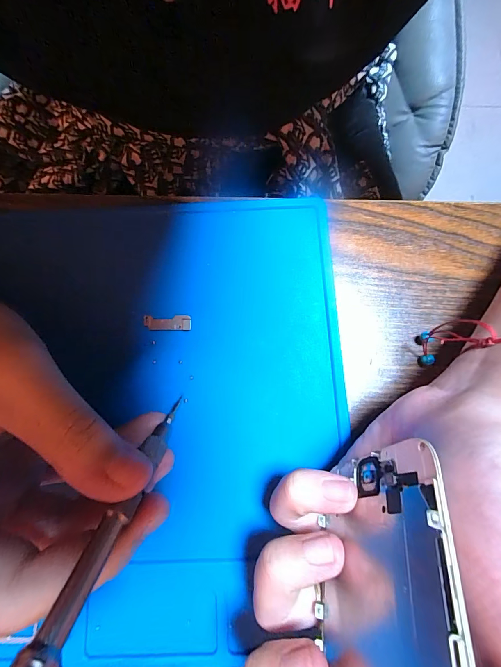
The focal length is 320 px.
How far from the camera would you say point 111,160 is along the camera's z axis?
14.29 inches

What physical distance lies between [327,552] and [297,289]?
0.121m

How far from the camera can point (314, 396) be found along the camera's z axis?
0.555 feet

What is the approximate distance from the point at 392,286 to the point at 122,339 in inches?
5.98

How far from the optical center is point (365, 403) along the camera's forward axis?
170 mm

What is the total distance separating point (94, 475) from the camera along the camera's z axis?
0.348ft

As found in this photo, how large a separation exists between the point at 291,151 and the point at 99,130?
0.213 m

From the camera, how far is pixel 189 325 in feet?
0.564

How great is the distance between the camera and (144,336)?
0.171m

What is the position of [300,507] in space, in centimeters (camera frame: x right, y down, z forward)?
(1.8, 6.4, 12.1)

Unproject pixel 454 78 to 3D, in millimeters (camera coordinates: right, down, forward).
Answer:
(273, -343, 434)

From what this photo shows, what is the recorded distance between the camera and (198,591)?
151 millimetres

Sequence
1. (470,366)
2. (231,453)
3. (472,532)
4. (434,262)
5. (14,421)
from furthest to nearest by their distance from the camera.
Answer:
(434,262), (231,453), (470,366), (14,421), (472,532)

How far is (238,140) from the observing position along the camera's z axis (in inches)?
12.61

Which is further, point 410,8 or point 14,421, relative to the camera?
point 410,8

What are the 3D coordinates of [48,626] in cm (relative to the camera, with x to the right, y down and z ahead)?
(-5.3, 7.7, 8.3)

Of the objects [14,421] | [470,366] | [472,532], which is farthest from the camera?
[470,366]

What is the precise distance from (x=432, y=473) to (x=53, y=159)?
49.3 cm

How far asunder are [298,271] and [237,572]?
0.153 meters

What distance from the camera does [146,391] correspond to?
0.164 meters

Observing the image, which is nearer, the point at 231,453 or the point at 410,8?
the point at 231,453

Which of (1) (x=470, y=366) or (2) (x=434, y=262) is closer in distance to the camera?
(1) (x=470, y=366)

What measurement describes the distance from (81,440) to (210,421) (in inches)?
2.75
